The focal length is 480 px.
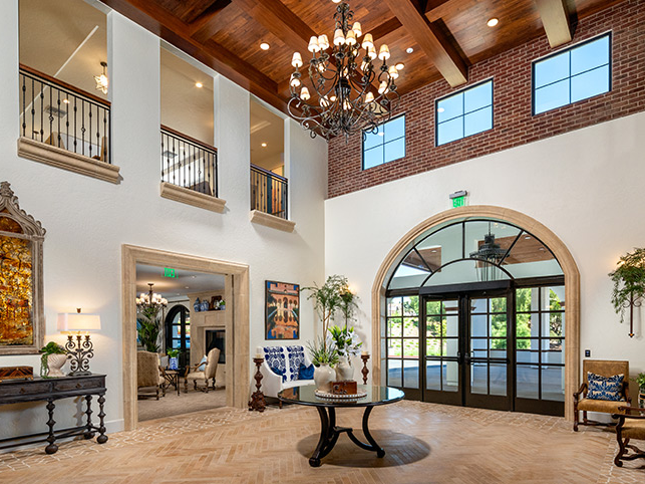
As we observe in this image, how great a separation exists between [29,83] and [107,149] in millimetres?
3162

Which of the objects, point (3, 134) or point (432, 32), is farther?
point (432, 32)

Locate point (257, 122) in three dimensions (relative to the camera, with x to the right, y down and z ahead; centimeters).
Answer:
(-149, -273, 1085)

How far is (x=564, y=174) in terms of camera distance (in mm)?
7325

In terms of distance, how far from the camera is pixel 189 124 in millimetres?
10576

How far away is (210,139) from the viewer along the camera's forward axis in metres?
11.4

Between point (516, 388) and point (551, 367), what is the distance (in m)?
0.68

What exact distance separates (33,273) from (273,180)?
194 inches

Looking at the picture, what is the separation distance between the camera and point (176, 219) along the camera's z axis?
7.47 meters

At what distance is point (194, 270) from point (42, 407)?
2.92m

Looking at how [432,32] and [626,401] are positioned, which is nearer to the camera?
[626,401]

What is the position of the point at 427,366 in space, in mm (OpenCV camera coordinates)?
(1949, 2290, 8808)

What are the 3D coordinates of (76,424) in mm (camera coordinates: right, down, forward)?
(-3049, 2258, 5915)

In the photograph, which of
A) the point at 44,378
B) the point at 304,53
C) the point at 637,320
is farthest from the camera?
the point at 304,53

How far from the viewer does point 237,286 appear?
850cm

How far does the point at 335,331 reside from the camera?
5.36 meters

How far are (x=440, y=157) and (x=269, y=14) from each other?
3955mm

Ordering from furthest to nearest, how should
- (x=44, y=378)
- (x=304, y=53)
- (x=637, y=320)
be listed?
(x=304, y=53)
(x=637, y=320)
(x=44, y=378)

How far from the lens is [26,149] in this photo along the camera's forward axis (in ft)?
18.7

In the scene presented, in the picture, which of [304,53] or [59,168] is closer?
[59,168]

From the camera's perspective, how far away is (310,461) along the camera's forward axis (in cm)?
475

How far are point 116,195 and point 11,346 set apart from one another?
7.65ft

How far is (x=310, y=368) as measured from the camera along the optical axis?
8.76 metres
